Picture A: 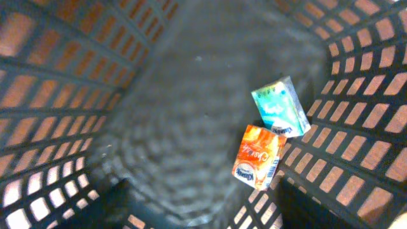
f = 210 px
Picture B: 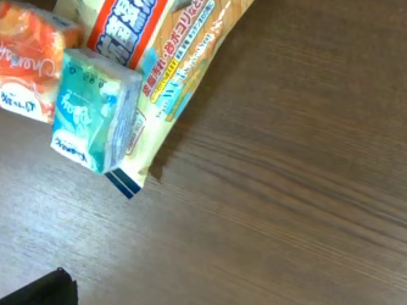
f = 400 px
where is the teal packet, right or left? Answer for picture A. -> Right
